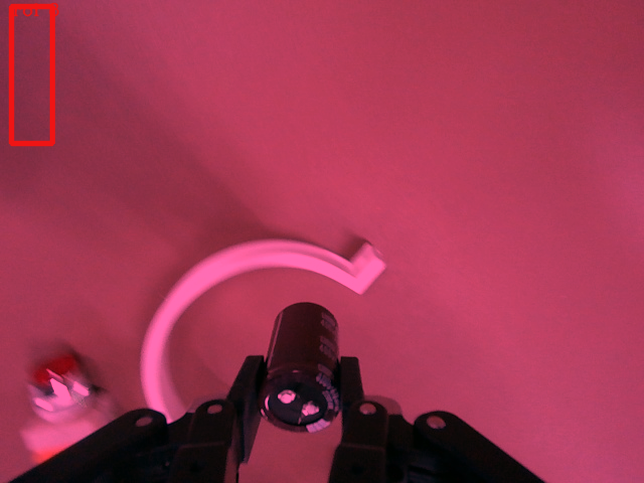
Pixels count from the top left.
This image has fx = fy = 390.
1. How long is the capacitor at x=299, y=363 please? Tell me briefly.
It measures roughly 5.1 cm.
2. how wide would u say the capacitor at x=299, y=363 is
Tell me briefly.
Just about 2.6 cm.
